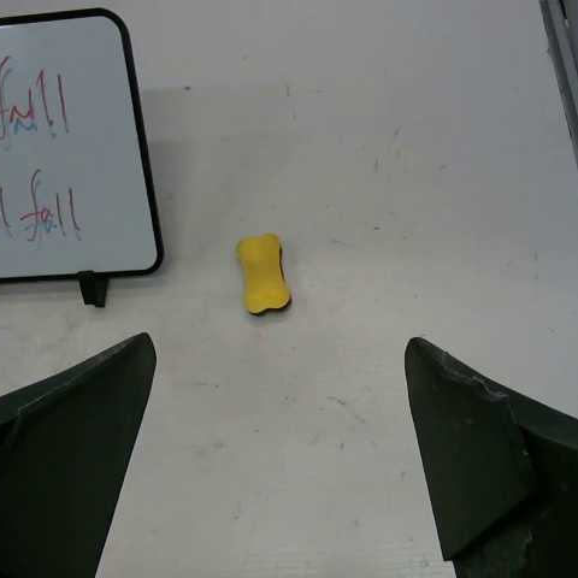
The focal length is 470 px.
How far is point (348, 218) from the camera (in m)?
0.445
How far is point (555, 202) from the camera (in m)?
0.430
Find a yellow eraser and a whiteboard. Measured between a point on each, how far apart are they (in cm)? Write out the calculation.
Yellow eraser: pixel (266, 292), depth ≈ 40.8 cm
Whiteboard: pixel (34, 181), depth ≈ 39.8 cm
Difference in the image plane ≈ 21.9 cm
Depth difference = 40.8 - 39.8 = 1.0 cm
Straight-line distance = √(difference in the image plane² + depth difference²) = √(21.9² + 1.0²) = 21.9 cm
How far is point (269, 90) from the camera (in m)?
0.506
